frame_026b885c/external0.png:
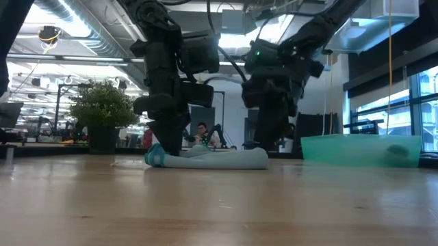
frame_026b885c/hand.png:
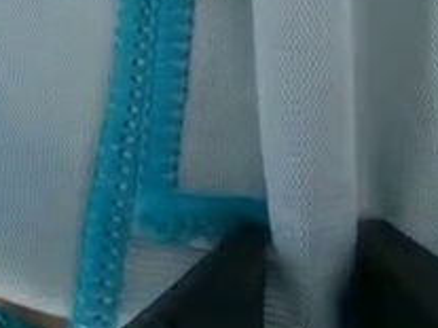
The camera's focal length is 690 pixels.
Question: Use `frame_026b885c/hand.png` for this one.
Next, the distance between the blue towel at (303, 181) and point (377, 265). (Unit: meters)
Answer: 0.016 m

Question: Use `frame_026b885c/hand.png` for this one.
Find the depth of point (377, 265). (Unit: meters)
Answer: 0.090 m

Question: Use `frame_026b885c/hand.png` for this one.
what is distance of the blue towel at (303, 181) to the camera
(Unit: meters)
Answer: 0.097 m

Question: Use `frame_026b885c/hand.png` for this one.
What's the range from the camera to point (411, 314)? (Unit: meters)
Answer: 0.077 m

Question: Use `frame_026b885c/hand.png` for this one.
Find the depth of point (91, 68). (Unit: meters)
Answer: 0.103 m

